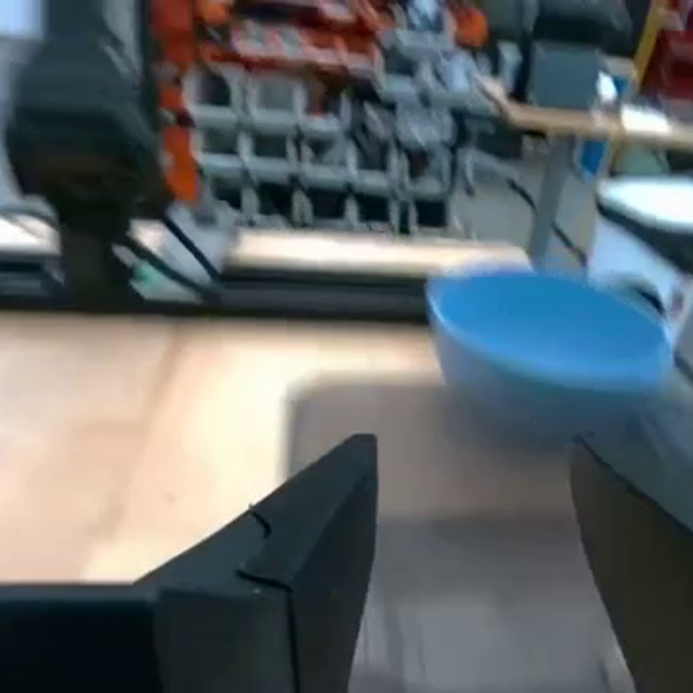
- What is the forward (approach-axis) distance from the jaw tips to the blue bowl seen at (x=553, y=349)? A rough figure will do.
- about 31 centimeters
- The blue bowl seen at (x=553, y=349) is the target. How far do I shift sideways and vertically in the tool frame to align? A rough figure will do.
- right: 9 centimeters and down: 10 centimeters
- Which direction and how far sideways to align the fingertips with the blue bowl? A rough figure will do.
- right: 9 centimeters
